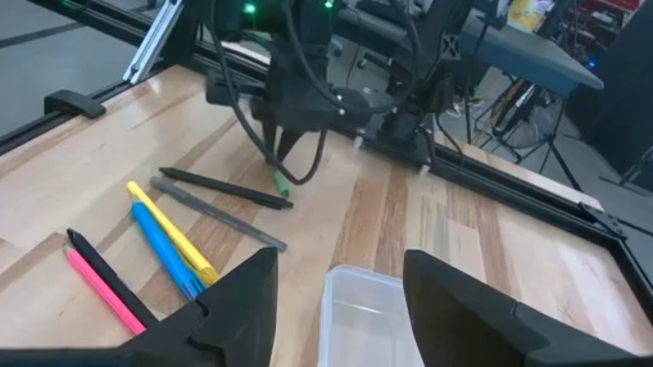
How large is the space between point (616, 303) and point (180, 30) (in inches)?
27.33

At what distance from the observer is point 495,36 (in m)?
1.016

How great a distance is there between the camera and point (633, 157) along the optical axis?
3.560 m

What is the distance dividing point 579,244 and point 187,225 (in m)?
0.555

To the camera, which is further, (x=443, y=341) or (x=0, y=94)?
(x=0, y=94)

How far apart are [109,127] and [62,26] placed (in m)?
2.647

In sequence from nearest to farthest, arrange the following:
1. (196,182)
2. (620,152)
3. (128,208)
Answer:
(128,208), (196,182), (620,152)

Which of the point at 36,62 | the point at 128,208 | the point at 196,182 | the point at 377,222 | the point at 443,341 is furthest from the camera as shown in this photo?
the point at 36,62

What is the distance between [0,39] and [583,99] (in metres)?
4.692

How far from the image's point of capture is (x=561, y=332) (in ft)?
0.215

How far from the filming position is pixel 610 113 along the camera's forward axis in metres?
3.863

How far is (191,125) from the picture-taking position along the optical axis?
515 mm

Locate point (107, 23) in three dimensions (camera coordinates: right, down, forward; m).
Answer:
(-0.345, -0.251, 0.639)

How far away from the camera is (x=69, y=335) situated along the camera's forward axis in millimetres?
263

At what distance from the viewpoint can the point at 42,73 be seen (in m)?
2.036

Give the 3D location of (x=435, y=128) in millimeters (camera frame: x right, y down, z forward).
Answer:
(186, -93, 730)

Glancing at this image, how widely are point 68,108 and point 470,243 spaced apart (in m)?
0.496

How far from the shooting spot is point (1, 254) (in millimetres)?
290

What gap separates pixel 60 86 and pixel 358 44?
1.686 m

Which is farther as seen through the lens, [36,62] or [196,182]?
[36,62]

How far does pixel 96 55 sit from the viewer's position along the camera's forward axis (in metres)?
2.365

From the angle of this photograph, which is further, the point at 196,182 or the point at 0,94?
the point at 0,94

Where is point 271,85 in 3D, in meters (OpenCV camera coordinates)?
(-0.055, -0.098, 0.417)
